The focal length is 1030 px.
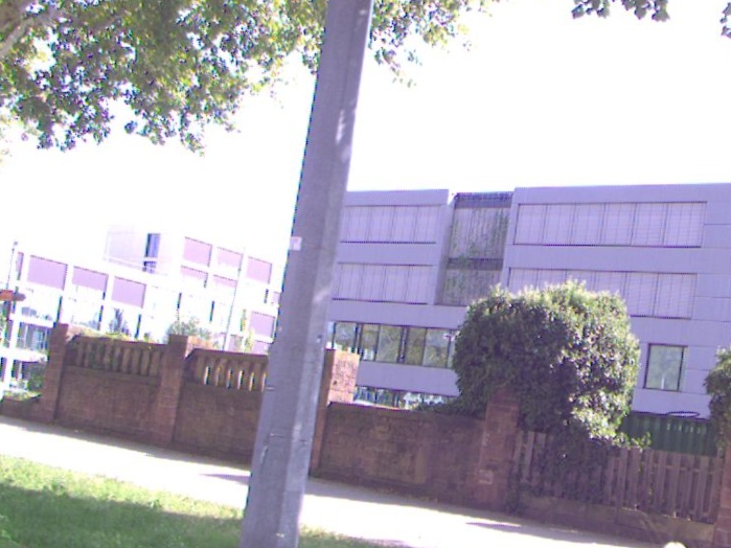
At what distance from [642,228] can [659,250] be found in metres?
1.84

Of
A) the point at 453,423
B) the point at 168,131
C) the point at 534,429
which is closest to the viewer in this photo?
the point at 534,429

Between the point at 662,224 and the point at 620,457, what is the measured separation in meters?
41.0

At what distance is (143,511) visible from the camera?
36.8 feet

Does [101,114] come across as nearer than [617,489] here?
No

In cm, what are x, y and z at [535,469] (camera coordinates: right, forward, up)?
(291, 1737, -320)

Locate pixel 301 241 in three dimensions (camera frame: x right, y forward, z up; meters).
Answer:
(-0.54, 9.75, 0.27)

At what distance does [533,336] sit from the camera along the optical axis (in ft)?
57.7

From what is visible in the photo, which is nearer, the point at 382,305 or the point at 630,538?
the point at 630,538

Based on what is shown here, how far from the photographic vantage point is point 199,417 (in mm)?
23936

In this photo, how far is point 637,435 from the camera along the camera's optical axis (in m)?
19.6

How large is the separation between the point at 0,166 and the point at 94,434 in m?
9.30

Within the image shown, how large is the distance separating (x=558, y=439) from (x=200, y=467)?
23.7 feet

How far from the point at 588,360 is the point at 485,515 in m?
3.09

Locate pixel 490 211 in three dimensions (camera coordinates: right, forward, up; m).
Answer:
(7.83, 64.33, 3.71)

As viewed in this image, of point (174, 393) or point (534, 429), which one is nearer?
point (534, 429)

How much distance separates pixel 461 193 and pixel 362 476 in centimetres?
4751

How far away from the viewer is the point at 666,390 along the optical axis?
52804 mm

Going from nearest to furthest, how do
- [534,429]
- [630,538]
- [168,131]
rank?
[630,538] < [534,429] < [168,131]

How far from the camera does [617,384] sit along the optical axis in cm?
1772

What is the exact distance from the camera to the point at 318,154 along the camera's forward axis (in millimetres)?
9870

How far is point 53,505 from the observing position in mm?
11208

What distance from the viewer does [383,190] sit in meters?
69.9
